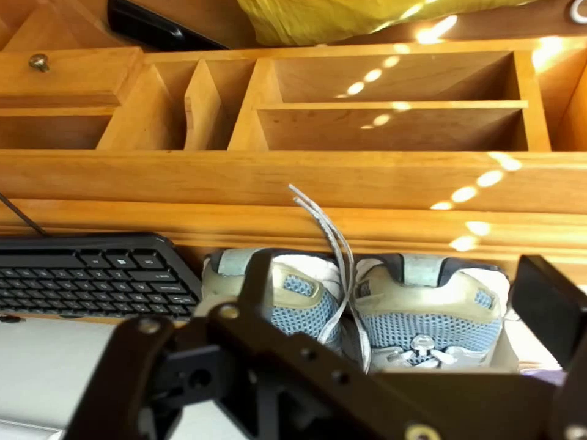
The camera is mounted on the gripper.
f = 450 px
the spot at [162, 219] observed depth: 351 mm
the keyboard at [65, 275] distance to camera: 381 mm
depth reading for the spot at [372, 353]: 305 mm
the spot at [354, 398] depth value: 78 mm
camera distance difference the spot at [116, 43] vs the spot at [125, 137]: 213 mm
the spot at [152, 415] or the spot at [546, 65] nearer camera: the spot at [152, 415]
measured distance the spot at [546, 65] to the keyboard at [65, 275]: 504 mm
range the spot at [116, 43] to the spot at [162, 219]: 479 mm
